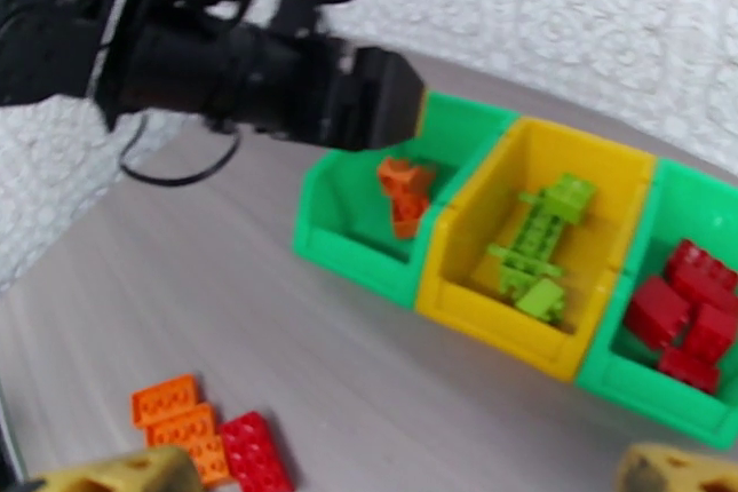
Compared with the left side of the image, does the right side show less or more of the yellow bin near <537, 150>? more
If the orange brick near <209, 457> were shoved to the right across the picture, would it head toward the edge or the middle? the middle
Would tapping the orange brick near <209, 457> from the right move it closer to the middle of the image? no
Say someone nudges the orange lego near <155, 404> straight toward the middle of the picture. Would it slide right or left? right
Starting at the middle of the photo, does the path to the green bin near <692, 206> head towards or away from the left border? away from
